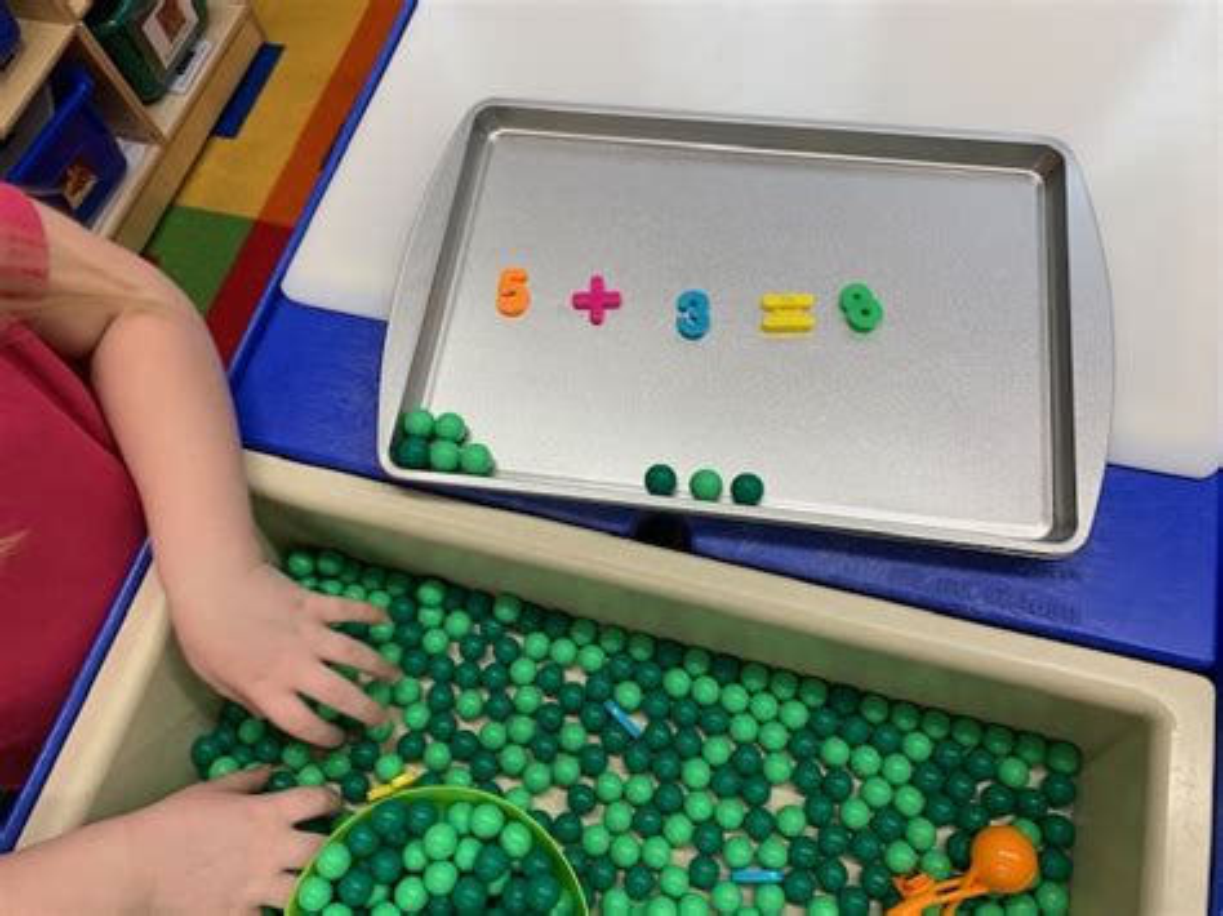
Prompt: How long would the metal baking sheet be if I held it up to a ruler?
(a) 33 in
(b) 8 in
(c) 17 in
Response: c

